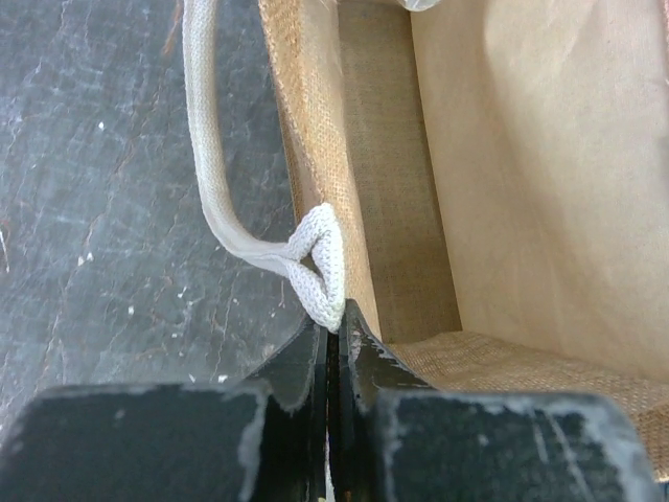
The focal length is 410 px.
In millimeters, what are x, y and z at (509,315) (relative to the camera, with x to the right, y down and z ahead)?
(117, 45, 282)

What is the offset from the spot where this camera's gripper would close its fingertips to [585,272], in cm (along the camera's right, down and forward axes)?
(13.5, -0.7, 7.0)

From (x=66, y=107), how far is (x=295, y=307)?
245mm

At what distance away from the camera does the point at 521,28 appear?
240mm

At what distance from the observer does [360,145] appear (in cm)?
35.6

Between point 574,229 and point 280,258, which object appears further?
point 574,229

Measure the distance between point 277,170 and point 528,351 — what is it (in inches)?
9.38

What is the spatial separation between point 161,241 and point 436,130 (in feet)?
0.807

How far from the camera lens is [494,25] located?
25.8 cm

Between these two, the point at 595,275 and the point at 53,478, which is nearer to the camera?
the point at 53,478

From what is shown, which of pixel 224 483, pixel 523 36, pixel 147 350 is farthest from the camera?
pixel 147 350

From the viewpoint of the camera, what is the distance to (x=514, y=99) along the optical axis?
0.251m

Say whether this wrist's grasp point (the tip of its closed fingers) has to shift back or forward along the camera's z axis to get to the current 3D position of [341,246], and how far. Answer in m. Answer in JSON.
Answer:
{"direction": "back", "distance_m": 0.030}

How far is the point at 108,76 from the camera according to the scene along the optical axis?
332mm

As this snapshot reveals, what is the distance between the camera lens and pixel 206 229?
1.095 feet

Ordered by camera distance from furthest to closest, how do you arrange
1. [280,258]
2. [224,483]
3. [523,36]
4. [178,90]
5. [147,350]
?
1. [178,90]
2. [147,350]
3. [523,36]
4. [280,258]
5. [224,483]

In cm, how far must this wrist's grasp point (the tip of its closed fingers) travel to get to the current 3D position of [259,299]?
19.9

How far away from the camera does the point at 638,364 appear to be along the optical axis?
0.197m

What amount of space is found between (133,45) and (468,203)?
30.7 centimetres

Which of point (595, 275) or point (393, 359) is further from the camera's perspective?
point (595, 275)

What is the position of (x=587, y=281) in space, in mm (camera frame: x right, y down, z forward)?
(133, 17, 218)

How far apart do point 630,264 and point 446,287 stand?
16.6 centimetres

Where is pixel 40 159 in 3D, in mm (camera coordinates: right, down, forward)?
(-235, -71, 314)

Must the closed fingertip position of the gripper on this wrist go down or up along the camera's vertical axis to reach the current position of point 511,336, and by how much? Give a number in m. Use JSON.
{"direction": "down", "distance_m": 0.040}

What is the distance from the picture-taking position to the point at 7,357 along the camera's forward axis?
294mm

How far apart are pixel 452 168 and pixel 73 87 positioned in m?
0.314

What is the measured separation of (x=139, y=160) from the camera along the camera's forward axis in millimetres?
330
